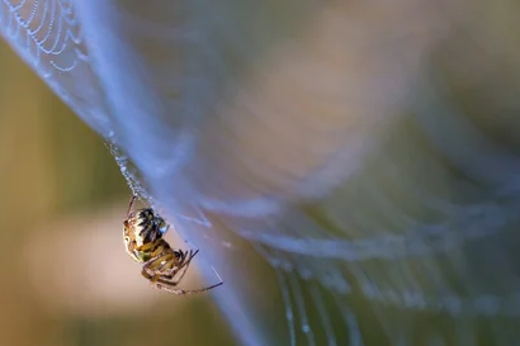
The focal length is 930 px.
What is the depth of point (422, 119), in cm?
9.2
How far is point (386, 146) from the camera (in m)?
0.096
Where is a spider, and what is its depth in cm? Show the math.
Position in the image: (156, 251)
Opposite edges: (127, 209), (188, 293)
Span in the image = √((188 - 127)² + (293 - 209)²) = 104 px
Actual span ≈ 1.0 cm
Distance from the camera = focal length × actual span / span in the image = 930 × 1.0 / 104 = 8.9 cm
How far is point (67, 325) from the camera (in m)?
0.117
